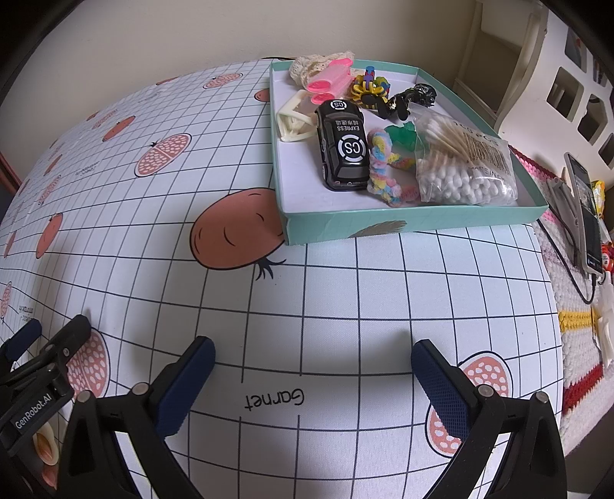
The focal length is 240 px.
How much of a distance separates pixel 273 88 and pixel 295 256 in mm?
186

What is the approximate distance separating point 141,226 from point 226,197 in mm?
75

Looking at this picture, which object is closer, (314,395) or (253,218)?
(314,395)

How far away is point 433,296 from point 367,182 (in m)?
0.08

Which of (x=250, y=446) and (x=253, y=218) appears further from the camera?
(x=253, y=218)

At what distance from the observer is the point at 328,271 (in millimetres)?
130

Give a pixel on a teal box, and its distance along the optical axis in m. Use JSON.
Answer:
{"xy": [345, 224], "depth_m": 0.119}

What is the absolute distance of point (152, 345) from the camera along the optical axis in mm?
110

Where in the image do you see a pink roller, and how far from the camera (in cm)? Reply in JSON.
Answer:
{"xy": [329, 81], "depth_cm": 13.5}

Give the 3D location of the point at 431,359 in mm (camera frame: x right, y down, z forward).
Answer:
(51, 38, 85)

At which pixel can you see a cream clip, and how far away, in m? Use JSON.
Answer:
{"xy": [296, 119], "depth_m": 0.153}

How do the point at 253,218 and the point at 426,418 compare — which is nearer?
the point at 426,418

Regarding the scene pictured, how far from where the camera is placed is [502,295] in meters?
0.12

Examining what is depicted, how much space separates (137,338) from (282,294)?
0.10 meters

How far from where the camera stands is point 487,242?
0.460ft

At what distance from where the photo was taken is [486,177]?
0.10 meters

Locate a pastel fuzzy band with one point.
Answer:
(380, 165)

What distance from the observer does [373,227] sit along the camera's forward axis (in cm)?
12.6

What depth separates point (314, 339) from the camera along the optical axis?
4.50 inches

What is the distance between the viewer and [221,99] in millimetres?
234

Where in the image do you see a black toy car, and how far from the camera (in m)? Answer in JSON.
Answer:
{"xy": [341, 146], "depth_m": 0.127}

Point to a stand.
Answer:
[564, 208]

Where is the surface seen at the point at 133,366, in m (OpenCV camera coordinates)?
(-0.108, 0.058, 0.104)
